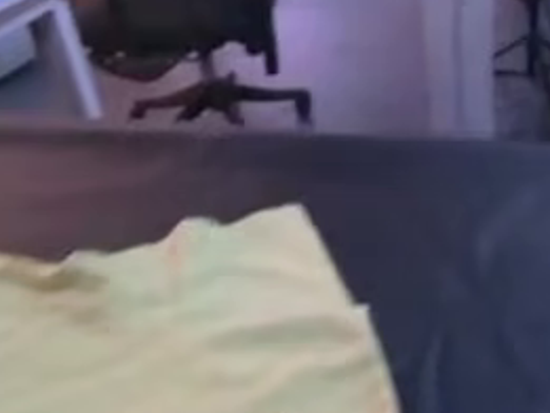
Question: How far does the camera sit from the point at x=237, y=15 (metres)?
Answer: 2.109 metres.

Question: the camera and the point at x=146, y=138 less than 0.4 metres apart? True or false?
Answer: False.

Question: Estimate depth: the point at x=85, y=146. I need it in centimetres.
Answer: 67.8 centimetres.

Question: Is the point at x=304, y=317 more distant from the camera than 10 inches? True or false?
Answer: True.

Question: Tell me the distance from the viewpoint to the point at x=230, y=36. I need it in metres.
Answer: 2.106 metres.

